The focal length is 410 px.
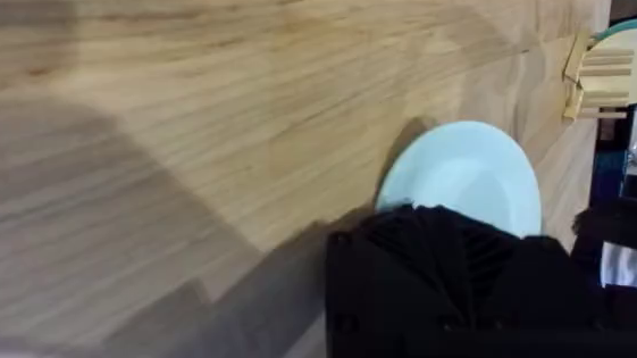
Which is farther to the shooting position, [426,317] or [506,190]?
[506,190]

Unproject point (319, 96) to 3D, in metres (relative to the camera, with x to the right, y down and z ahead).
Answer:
(0.000, -0.031, 0.156)

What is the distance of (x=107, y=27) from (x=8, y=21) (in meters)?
0.02

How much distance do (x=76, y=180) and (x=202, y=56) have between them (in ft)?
0.15

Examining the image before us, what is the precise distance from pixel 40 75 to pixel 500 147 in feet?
0.67

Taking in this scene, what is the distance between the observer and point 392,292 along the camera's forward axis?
121mm

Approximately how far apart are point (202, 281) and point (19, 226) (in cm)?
5.1

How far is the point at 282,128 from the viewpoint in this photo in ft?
0.47

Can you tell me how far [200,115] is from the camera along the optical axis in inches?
4.54

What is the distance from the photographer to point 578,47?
0.58m

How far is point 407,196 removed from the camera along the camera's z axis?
0.21 m

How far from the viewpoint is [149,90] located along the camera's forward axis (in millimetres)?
103

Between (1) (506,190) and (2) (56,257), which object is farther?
(1) (506,190)

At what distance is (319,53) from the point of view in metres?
0.15

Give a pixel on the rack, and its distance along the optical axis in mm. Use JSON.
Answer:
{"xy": [600, 77], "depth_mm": 595}

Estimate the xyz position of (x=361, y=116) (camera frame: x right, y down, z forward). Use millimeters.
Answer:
(19, -27, 181)

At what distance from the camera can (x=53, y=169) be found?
8.8cm
